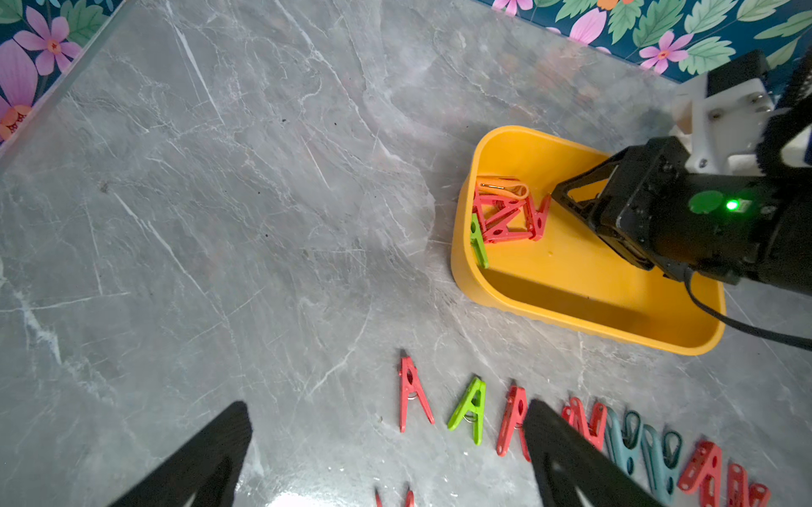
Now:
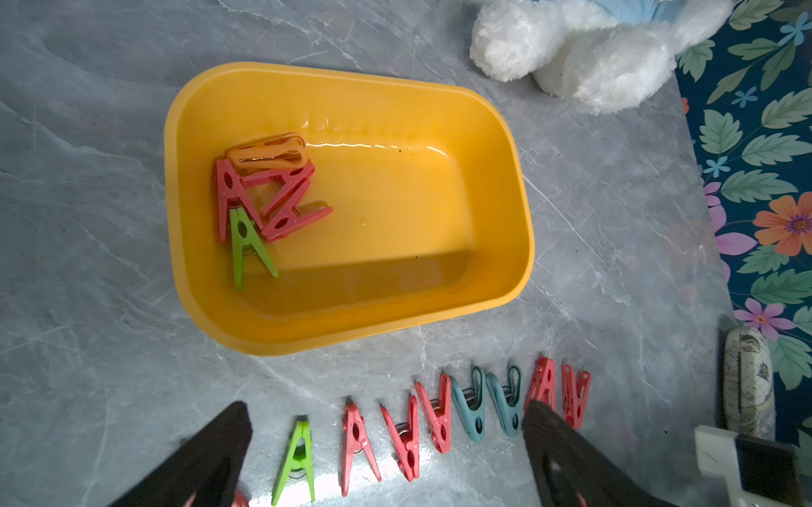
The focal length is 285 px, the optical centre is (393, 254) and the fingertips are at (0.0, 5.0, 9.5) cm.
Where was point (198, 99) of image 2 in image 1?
[488, 140]
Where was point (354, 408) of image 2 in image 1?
[521, 390]
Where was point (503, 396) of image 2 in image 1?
[661, 454]
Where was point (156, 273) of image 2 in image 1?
[413, 237]
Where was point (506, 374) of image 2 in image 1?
[661, 438]
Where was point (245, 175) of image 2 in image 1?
[480, 194]
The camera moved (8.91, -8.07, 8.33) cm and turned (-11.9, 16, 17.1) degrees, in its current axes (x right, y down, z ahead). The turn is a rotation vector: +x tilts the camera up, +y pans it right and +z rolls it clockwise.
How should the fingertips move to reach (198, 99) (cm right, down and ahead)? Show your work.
Match in image 1: (488, 140)
Lens distortion: small
With the camera's turn undone = (488, 140) rotated by (11.9, -16, -17.1) degrees = (363, 57)
Parallax in x = 363 - 198 = 165 px
Pixels from centre = 363 - 393 = -30 px
Depth = (focal length * move right - pixels from centre * move ahead) / parallax = (285 * 8.91 - (-30) * 8.33) / 165 = (2539.35 - (-249.9)) / 165 = 2789.25 / 165 = 16.9 cm
Right of the camera: about -11.6 cm
Down from the camera: about -8.6 cm
Offset = (right, down, depth) - fingertips = (-11.6, -8.6, 16.9) - (0.0, 5.0, 9.5) = (-11.6, -13.6, 7.4) cm
Is that point where the fingertips would close? no
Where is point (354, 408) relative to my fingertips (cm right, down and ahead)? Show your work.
Match in image 1: (521, 390)
Lens distortion: small
With the camera's turn undone = (521, 390) rotated by (11.9, -16, -17.1) degrees = (451, 289)
Parallax in y = 289 - 408 = -119 px
Pixels from centre = 289 - 254 = 35 px
Depth = (focal length * move down - pixels from centre * move ahead) / parallax = (285 * (-8.07) - 35 * 8.33) / (-119) = (-2299.95 - 291.55) / (-119) = -2591.5 / (-119) = 21.8 cm
Right of the camera: about -3.0 cm
Down from the camera: about 11.1 cm
Offset = (right, down, depth) - fingertips = (-3.0, 11.1, 21.8) - (0.0, 5.0, 9.5) = (-3.0, 6.1, 12.3) cm
Is that point where the fingertips would close? no
